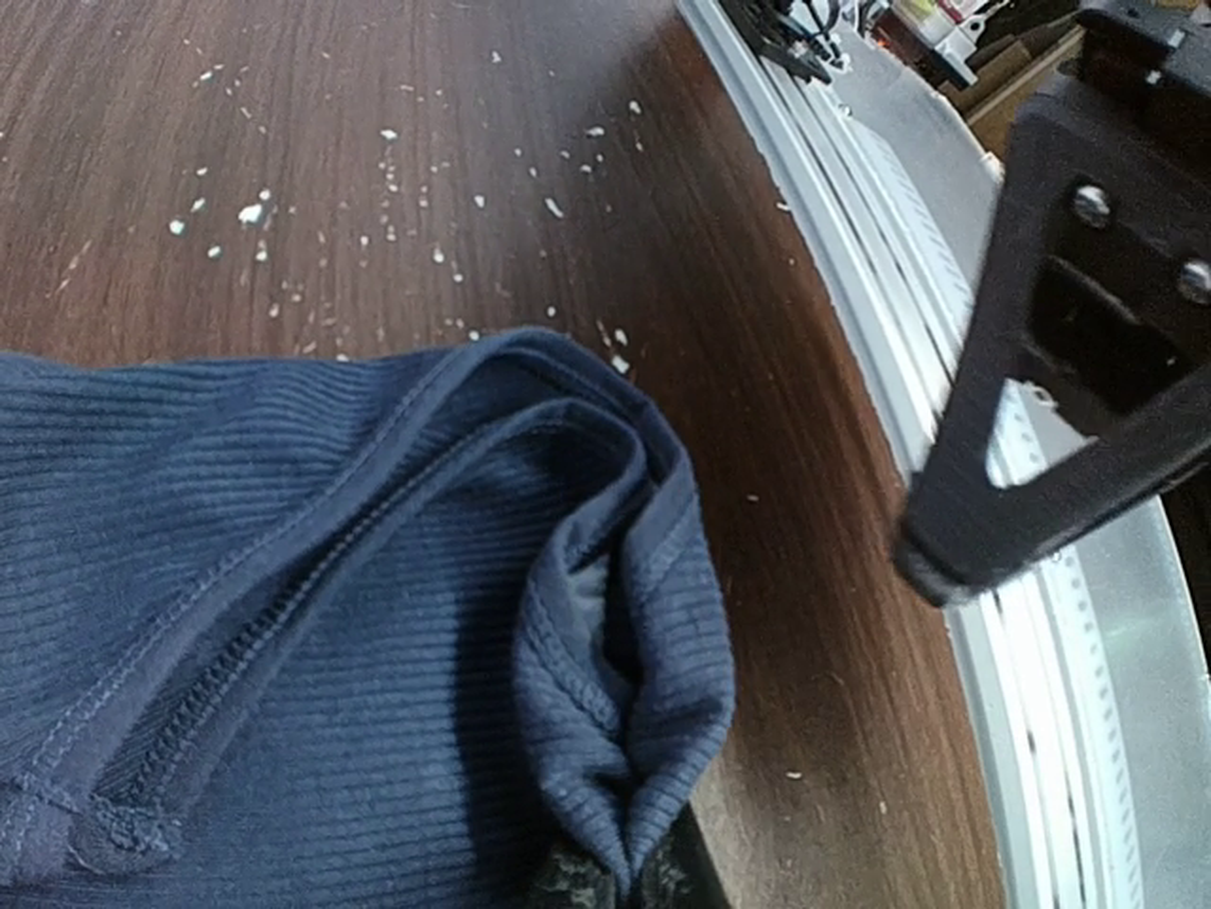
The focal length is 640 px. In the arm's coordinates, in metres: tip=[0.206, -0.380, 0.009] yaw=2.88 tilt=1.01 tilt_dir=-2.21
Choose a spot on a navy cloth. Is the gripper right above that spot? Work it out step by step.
Navy cloth: pixel (360, 633)
Where the gripper would land: (603, 803)
Error right in the image ≈ -0.045 m
Error up in the image ≈ 0.022 m
Image right, in the arm's axes = (cos(yaw), sin(yaw)) = (cos(2.88), sin(2.88)) = (-0.966, 0.259)
Image up, in the arm's axes = (-sin(yaw), cos(yaw)) = (-0.259, -0.966)
Move = error right × image right + error up × image up = -0.045 × (-0.966, 0.259) + 0.022 × (-0.259, -0.966) = (0.038, -0.033) m
Goal = tip + move = (0.206, -0.380) + (0.038, -0.033) = (0.244, -0.413) m
Distance to move = √(0.038² + (-0.033)²) = 0.050 m
Lined up (within 0.02 m)? 0.050 ≥ 0.02, so no
